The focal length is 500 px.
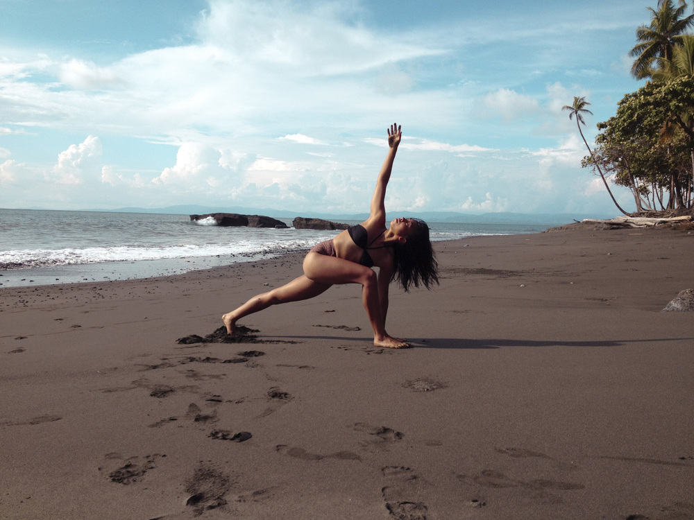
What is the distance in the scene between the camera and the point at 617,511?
1.74 m

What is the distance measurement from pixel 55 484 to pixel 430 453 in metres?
1.55

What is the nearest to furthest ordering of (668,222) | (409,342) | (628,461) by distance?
1. (628,461)
2. (409,342)
3. (668,222)

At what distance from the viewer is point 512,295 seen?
670 cm

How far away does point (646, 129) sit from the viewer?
66.2 ft

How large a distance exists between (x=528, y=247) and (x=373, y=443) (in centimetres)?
1539

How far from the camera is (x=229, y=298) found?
7262 mm

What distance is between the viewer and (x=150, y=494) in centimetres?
191

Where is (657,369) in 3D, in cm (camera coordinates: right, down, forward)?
(202, 71, 322)

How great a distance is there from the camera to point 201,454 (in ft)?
7.28

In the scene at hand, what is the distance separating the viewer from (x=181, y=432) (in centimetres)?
245

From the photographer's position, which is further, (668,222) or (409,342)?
(668,222)

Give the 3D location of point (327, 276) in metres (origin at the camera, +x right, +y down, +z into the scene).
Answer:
(-0.16, 0.14, 4.12)

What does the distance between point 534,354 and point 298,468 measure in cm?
231

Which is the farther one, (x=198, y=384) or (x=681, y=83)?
(x=681, y=83)

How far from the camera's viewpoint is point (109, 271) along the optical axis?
1142cm

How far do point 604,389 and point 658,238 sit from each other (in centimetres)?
1712

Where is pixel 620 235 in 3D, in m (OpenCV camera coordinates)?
(11.33, -1.02, 20.53)

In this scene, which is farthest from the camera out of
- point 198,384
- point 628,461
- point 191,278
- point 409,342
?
point 191,278

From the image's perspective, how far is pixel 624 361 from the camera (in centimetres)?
345

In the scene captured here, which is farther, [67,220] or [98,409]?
[67,220]

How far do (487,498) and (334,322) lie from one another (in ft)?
11.4

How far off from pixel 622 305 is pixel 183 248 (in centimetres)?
1612
